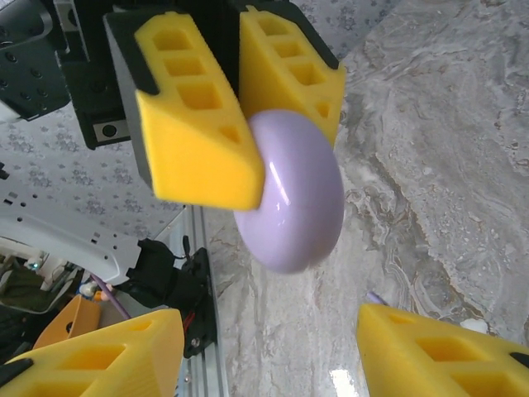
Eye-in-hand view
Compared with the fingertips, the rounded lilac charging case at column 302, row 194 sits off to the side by 0.3 inches right.
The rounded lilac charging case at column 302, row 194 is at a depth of 3.1 inches.
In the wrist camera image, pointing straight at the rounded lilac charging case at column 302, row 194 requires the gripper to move up.
